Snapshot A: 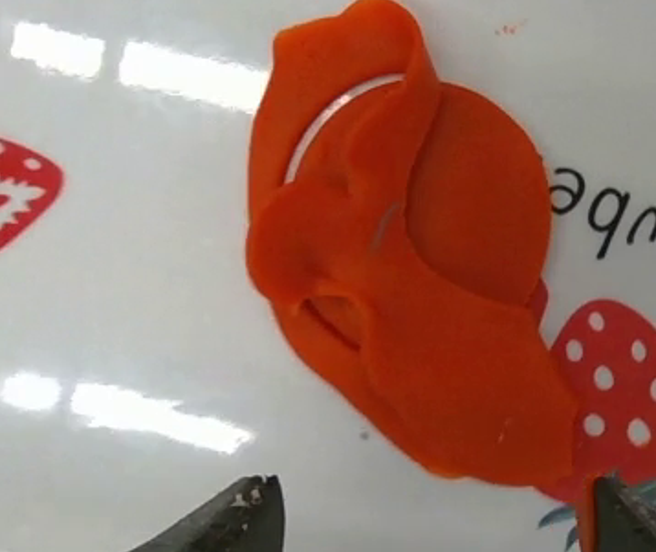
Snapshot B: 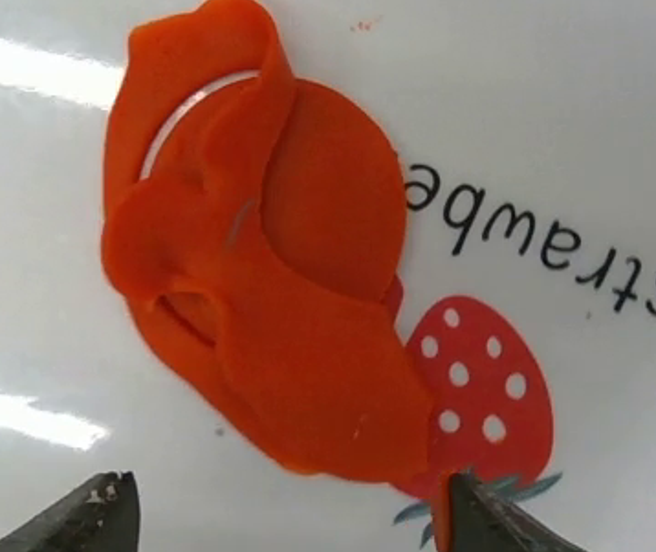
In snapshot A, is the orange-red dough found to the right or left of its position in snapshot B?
right
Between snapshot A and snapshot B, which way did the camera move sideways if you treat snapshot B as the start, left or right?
left
